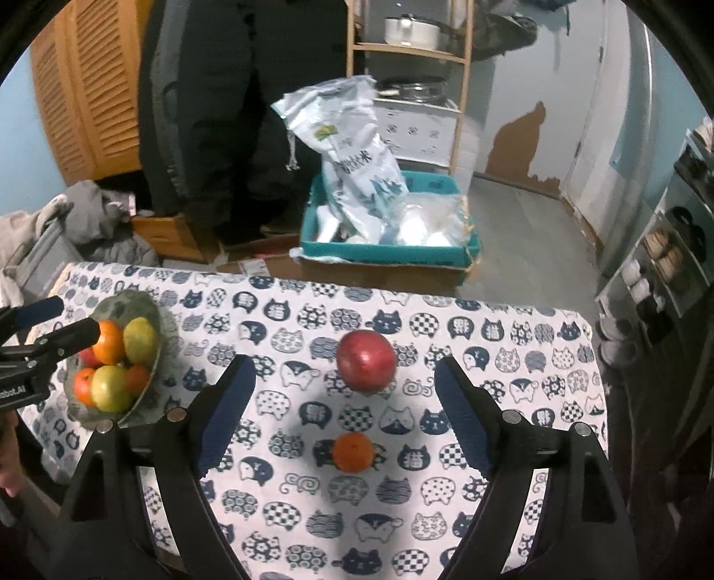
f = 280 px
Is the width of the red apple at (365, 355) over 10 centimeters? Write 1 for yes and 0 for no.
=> 0
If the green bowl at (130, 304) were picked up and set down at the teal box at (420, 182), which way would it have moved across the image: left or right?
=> right
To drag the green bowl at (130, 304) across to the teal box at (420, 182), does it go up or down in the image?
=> up
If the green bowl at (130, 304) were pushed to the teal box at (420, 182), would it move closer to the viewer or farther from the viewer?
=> farther
